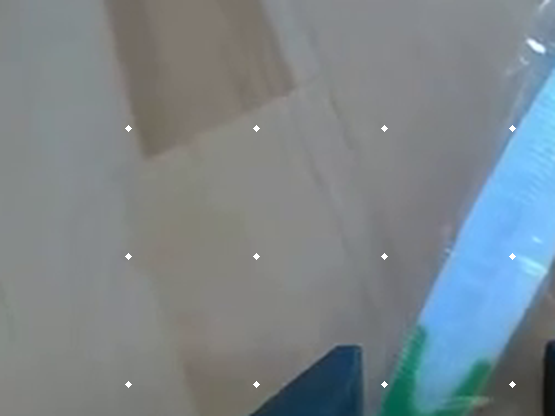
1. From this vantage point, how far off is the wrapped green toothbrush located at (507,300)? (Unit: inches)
3.2
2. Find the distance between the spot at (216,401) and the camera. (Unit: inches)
4.2
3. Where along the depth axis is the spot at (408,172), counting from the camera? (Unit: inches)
3.7
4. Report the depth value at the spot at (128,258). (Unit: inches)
4.4
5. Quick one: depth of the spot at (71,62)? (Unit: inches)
4.6
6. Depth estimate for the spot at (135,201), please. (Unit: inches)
4.4
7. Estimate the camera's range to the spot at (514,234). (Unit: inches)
3.2
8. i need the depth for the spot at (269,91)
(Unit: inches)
4.1
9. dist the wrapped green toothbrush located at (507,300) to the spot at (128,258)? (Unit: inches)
2.3
